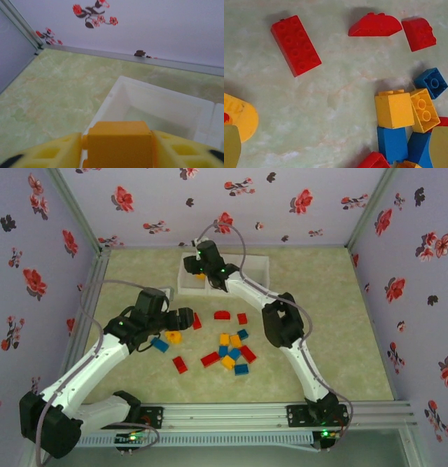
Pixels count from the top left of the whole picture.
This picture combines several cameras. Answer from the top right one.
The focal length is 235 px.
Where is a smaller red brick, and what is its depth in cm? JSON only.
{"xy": [419, 32], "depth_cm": 32.8}
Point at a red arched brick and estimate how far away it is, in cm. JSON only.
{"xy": [375, 25], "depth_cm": 29.0}
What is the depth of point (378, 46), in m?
0.323
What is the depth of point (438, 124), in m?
0.307
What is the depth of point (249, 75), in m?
0.255
